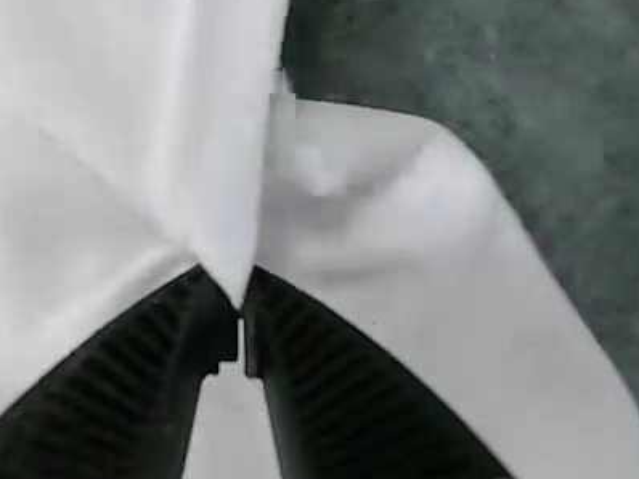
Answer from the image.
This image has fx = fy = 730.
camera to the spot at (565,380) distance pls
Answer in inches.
6.8 inches.
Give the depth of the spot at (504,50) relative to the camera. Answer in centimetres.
15.9 centimetres.
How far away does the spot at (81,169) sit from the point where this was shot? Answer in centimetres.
14.8 centimetres.
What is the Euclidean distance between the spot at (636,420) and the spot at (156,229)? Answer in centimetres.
12.0 centimetres.
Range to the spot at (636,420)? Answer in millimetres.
178 millimetres.
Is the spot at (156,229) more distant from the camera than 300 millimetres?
No.
